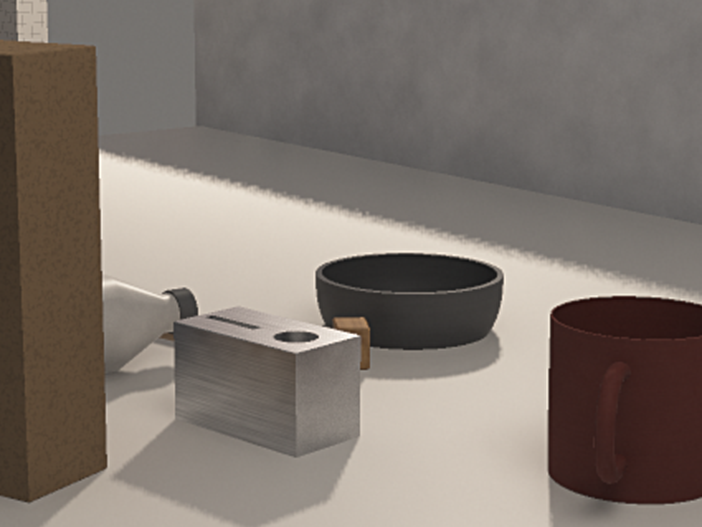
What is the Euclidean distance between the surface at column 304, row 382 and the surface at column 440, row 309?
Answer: about 233 millimetres
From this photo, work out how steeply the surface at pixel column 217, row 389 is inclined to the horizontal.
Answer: about 90°
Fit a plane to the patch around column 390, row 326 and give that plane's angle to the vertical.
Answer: about 13°
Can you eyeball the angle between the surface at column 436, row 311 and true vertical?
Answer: about 4°
